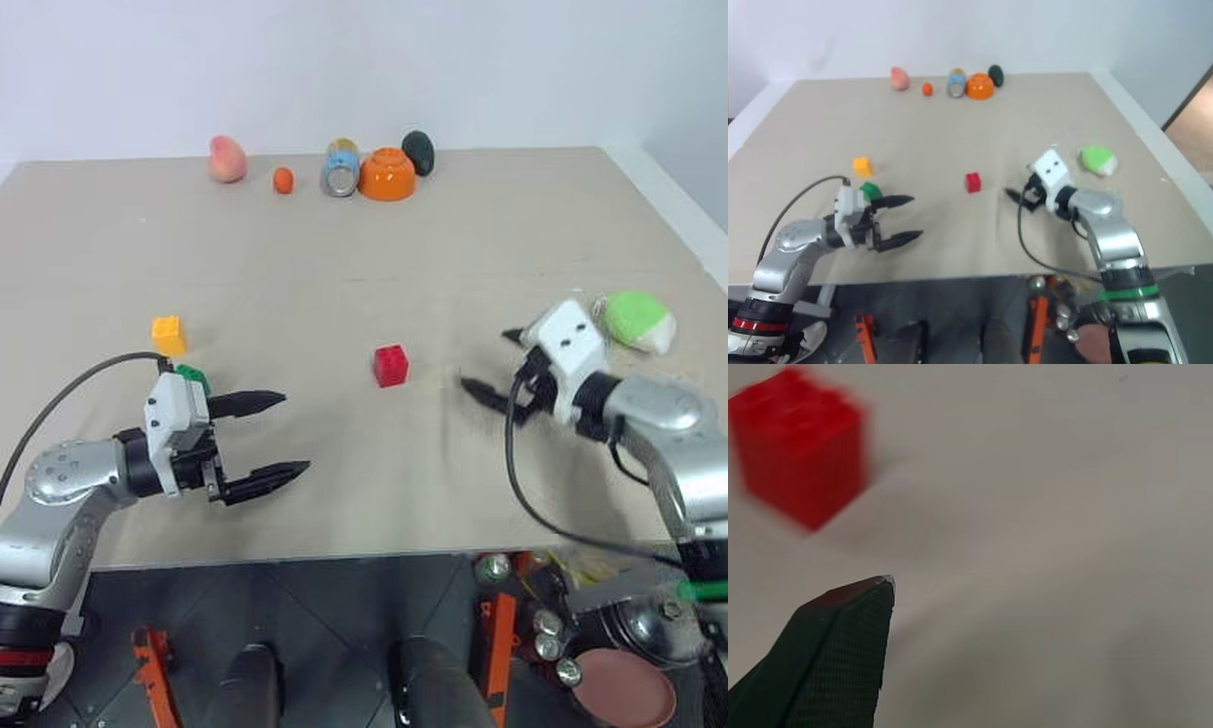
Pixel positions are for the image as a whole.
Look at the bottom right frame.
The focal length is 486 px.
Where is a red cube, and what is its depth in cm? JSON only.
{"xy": [796, 445], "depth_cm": 13.7}
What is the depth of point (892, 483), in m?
0.180
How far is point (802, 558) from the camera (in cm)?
15.4
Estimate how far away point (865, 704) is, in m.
0.083
